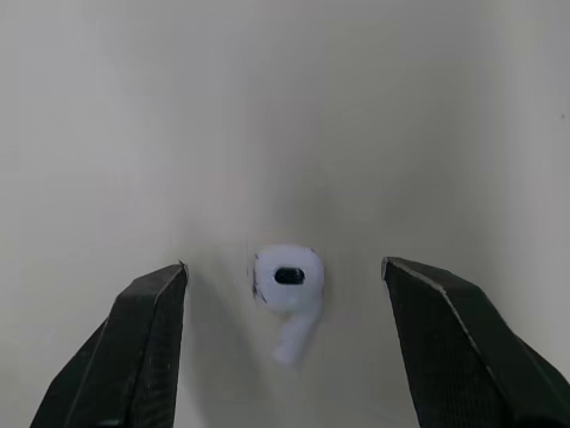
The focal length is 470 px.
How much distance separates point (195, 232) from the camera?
0.335ft

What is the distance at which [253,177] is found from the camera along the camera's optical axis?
0.101 meters

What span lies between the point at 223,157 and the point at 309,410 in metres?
0.062

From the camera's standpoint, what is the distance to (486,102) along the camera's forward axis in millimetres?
105

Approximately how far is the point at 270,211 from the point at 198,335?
3.3cm

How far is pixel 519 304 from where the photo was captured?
0.373 ft

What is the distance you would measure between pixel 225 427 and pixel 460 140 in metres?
0.085

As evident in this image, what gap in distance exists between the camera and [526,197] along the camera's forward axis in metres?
0.109

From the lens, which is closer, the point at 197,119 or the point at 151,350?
the point at 151,350

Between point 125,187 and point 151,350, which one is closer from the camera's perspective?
point 151,350

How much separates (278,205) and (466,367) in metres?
0.050

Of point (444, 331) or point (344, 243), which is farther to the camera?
point (344, 243)

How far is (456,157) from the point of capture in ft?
0.346

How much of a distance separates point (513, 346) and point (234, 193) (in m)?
0.060

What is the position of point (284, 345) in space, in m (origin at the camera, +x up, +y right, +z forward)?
(-0.030, 0.000, 0.107)

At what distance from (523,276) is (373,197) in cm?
4.2

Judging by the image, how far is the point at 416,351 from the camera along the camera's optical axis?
0.288 feet

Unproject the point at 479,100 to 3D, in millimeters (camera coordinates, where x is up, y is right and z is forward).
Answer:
(25, 42, 104)

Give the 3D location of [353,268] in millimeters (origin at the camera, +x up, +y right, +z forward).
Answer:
(-12, 15, 106)

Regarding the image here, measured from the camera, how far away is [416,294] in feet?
0.289

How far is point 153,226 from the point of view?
0.101 m
